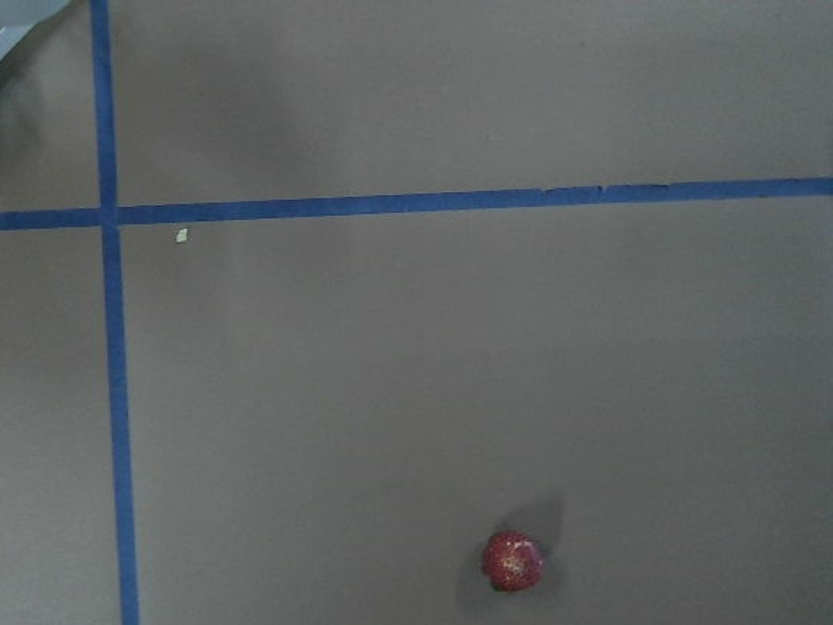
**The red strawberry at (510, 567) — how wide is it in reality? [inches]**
1.2

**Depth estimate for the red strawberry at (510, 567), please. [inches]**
13.3

